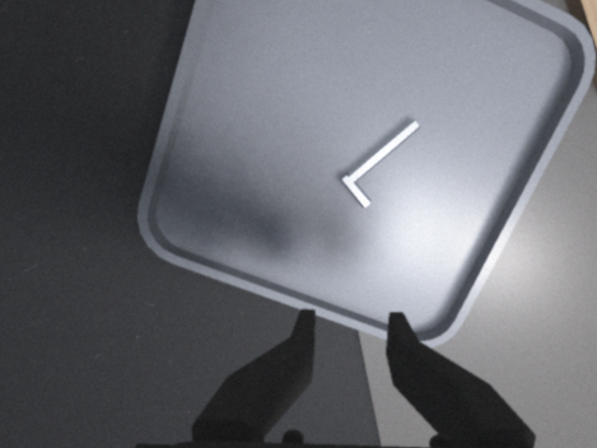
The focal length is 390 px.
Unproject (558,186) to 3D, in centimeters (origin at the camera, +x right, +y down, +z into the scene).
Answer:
(14.5, -2.1, 20.8)

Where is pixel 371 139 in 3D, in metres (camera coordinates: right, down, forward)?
(0.039, -0.045, 0.207)

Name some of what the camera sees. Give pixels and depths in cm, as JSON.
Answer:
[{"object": "hex key", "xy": [374, 161], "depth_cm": 20.4}, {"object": "tray", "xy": [329, 97], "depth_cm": 20.4}]

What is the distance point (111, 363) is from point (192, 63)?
18.5cm

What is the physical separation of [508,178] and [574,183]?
0.129 ft

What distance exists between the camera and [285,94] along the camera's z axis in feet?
0.673

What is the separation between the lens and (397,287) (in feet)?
0.734

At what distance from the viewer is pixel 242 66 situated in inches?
8.02

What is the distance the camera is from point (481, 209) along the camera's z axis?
0.211m

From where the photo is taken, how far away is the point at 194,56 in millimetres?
197

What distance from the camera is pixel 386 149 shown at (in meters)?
0.202

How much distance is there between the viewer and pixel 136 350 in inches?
9.82

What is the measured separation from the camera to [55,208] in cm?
23.2

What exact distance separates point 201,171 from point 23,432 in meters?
0.215
